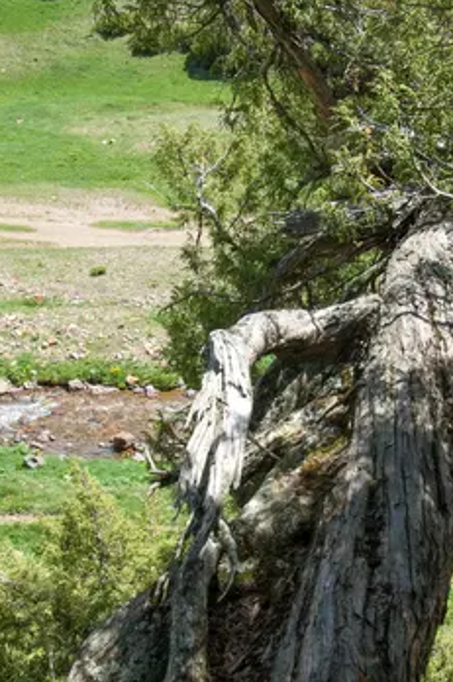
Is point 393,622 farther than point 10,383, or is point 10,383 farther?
point 10,383

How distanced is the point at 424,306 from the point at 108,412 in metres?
17.4

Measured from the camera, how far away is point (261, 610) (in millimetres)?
4283

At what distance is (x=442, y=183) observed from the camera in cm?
702

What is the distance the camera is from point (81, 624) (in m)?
8.56

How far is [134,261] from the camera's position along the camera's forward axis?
30363mm

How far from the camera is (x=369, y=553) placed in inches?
165

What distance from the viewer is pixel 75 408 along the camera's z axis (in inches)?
913

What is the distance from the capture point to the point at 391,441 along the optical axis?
484 centimetres

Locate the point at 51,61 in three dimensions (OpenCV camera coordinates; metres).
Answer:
(-9.33, -14.97, 58.49)

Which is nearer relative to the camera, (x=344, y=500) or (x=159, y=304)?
(x=344, y=500)

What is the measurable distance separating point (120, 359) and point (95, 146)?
21602 mm

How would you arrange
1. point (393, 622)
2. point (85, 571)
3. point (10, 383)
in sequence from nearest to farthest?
point (393, 622) < point (85, 571) < point (10, 383)

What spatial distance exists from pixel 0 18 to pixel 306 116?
52.7m

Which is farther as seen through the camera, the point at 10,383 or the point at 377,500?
the point at 10,383

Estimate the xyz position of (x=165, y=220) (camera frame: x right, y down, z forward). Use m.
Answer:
(-1.99, -3.97, 35.71)

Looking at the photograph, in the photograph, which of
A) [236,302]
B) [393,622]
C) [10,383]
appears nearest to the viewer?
[393,622]

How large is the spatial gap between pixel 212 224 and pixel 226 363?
8141 mm

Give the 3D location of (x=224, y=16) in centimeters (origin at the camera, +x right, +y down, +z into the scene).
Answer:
(-2, -354, 1181)

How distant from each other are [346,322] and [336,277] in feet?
12.7

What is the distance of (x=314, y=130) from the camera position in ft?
42.5

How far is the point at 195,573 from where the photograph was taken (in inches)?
159

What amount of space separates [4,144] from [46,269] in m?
17.2
